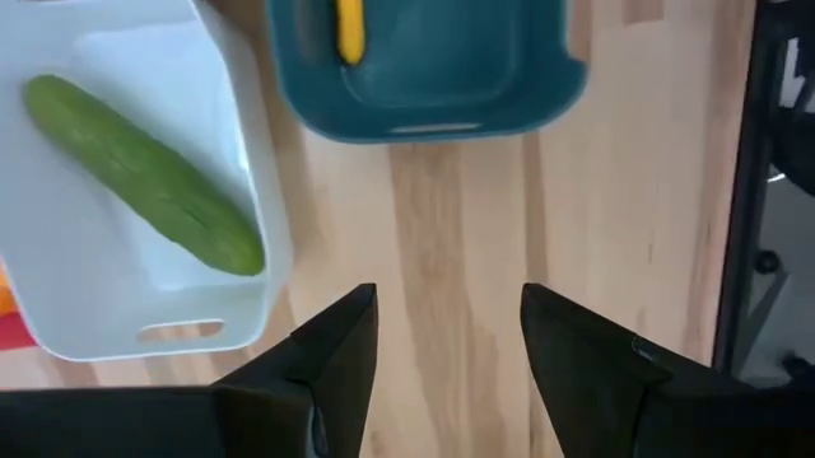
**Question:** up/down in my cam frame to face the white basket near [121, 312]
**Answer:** down

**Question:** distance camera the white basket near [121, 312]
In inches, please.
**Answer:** 10.9

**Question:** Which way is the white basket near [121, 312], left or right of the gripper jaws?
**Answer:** left

